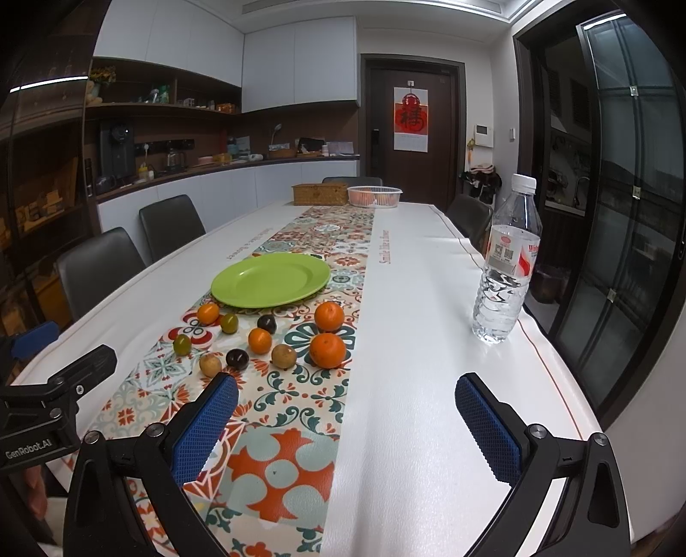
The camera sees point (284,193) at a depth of 208 cm.
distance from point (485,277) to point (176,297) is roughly 52 cm
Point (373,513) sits 15 cm from the camera.
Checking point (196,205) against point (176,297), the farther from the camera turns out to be point (196,205).
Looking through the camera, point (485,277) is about 30 cm away.
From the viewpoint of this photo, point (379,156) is 227 cm away.
